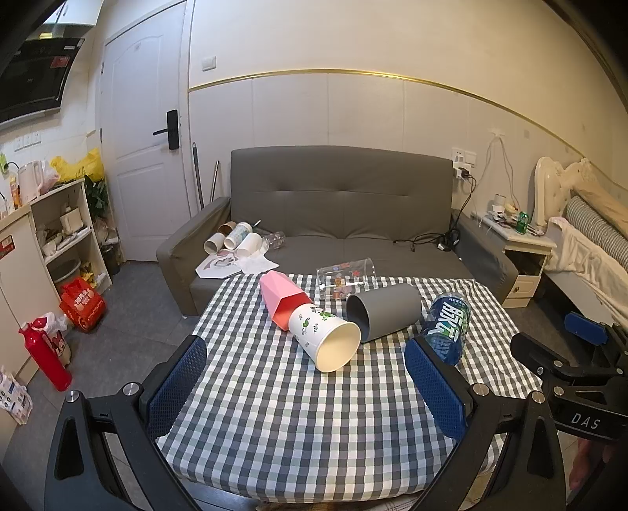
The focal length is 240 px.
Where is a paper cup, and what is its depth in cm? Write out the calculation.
Location: (330, 346)
Edges: (305, 304), (348, 361)
Span in the image = sqrt((348 - 305)**2 + (361 - 304)**2) = 71 px
True span ~ 9.7 cm
Distance = focal length * true span / span in the image = 240 * 9.7 / 71 = 32.8 cm
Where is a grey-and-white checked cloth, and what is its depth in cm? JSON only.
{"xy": [267, 426], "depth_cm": 22.4}
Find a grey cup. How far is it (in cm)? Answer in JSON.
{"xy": [382, 311], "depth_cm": 30.8}
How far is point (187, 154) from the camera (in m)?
1.20
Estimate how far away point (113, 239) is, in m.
1.51
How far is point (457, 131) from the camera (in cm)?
96.8
